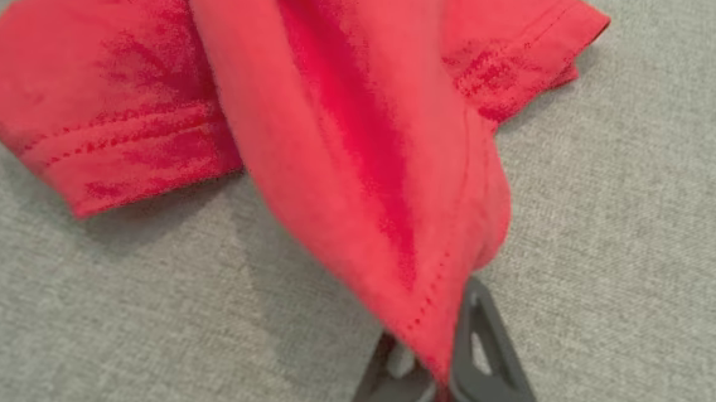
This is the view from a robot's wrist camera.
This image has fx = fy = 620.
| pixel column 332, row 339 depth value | 0.135 meters |
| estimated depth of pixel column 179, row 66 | 0.149 meters |
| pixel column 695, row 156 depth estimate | 0.182 meters |
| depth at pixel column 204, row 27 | 0.136 meters |
